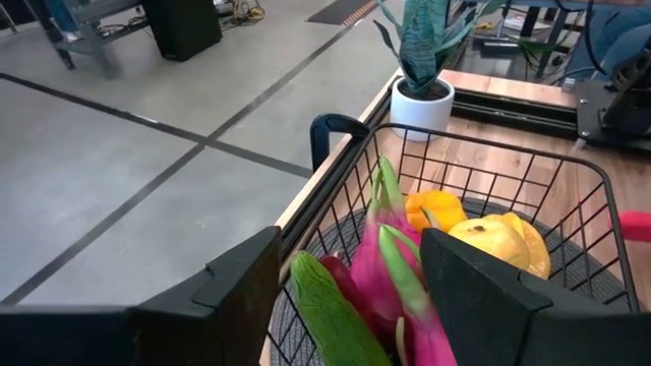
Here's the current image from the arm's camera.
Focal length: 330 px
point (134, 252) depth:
1433 millimetres
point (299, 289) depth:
227 millimetres
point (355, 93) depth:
2309 millimetres
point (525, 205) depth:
428 millimetres
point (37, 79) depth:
2770 millimetres
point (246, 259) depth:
79 millimetres
